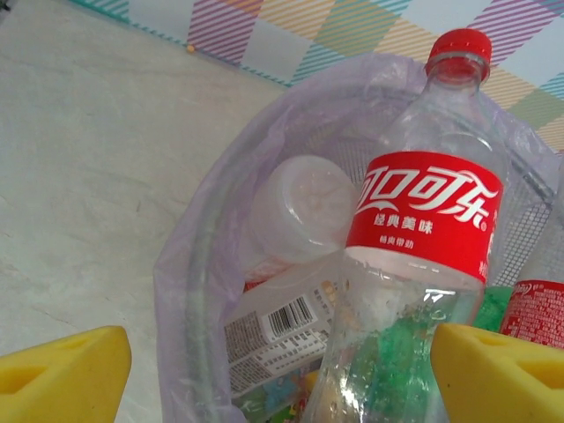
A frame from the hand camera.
<question>the depth at the lilac bag at (189, 265)?</question>
<answer>The depth is 0.121 m.</answer>
<question>Compute the norm of the vector from the lilac bag at (189, 265) to the point at (107, 280).</question>
<answer>Approximately 0.294 m.</answer>
<question>Checking: how far is the point at (119, 243) from my camera right now?</question>
<answer>Approximately 0.385 m.</answer>
<question>Find how much deeper the point at (343, 48) is than the point at (107, 280) in this image.</question>
<answer>0.148 m, approximately.</answer>
<question>How far off is the point at (323, 193) from whoever took this picture?</question>
<answer>It's about 0.186 m away.</answer>
<question>In the actual world, the point at (435, 128) is how far from the point at (541, 58)?</question>
<answer>Around 0.479 m, point to point.</answer>
<question>If I drew a straight line from the point at (323, 193) to the point at (343, 48), how long would it be?</question>
<answer>Looks like 0.411 m.</answer>
<question>Which is farther out, the point at (152, 332) or the point at (435, 128)?</question>
<answer>The point at (152, 332) is the more distant one.</answer>
